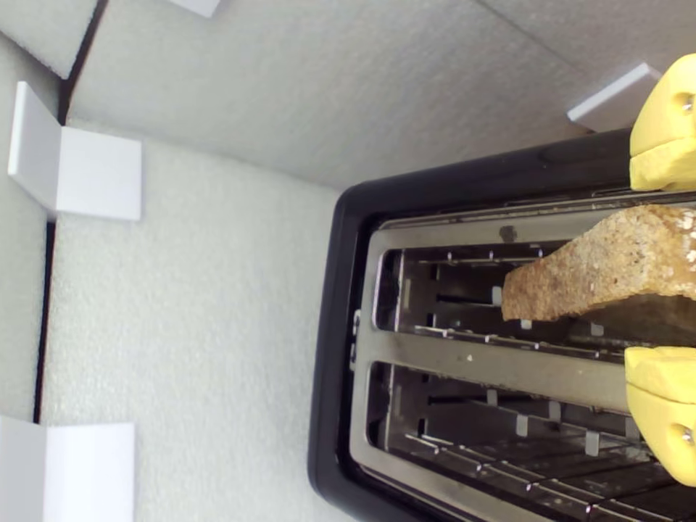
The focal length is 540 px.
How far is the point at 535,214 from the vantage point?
0.284 m

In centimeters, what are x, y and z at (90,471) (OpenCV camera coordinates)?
(-16.6, 13.6, 34.2)

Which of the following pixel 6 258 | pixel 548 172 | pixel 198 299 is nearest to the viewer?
pixel 548 172

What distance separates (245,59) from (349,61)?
8.0 centimetres

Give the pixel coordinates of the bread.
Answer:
(626, 271)

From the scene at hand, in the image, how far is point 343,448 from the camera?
0.359 m

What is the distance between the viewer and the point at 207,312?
0.441m

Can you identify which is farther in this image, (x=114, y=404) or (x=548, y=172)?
(x=114, y=404)

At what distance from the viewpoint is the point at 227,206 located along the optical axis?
0.496 m

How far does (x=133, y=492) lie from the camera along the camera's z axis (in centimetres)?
35.2

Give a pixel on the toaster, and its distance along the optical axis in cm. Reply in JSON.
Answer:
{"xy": [474, 362], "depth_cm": 28.9}

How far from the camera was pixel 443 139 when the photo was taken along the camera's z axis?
51.0 centimetres

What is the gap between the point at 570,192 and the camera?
26.7 cm

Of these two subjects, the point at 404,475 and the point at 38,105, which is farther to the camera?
the point at 38,105

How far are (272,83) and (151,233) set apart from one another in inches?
6.27

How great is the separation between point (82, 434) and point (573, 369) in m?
0.303

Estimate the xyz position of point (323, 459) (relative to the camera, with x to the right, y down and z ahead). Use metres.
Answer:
(-0.017, 0.136, 0.365)

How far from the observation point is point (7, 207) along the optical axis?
0.359 m

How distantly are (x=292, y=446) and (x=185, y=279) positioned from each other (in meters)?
0.163
